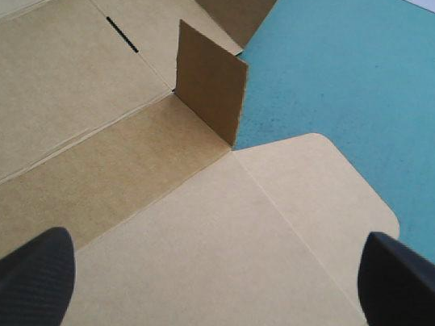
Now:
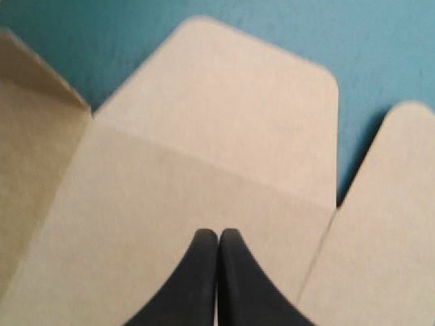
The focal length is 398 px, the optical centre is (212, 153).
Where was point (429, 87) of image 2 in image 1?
[333, 97]
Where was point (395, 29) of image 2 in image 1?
[309, 63]
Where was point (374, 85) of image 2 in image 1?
[295, 91]
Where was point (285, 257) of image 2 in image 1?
[226, 190]
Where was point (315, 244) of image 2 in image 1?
[250, 184]
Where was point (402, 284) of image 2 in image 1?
[317, 222]
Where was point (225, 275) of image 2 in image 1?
on the gripper
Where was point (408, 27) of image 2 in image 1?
[318, 63]
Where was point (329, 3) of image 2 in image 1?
[266, 44]
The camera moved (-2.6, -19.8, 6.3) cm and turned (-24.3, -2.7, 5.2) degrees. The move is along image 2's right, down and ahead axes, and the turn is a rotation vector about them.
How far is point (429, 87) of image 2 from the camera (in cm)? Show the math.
Match in image 1: (333, 97)
Lens distortion: small
Corrected for the turn = (333, 97) rotated by (24.3, 2.7, -5.2) degrees = (363, -117)
Disparity in y = -117 - 87 = -204 px
Pixels from centre = -117 - 153 = -270 px
Depth = (focal length * move down - pixels from centre * move ahead) / disparity = (398 * (-19.8) - (-270) * 6.3) / (-204) = (-7880.4 - (-1701)) / (-204) = -6179.4 / (-204) = 30.3 cm
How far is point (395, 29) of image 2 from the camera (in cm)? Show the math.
Match in image 1: (309, 63)
Lens distortion: small
Corrected for the turn = (309, 63) rotated by (24.3, 2.7, -5.2) degrees = (335, -163)
Disparity in y = -163 - 29 = -192 px
Pixels from centre = -163 - 153 = -316 px
Depth = (focal length * move down - pixels from centre * move ahead) / disparity = (398 * (-19.8) - (-316) * 6.3) / (-192) = (-7880.4 - (-1990.8)) / (-192) = -5889.6 / (-192) = 30.7 cm
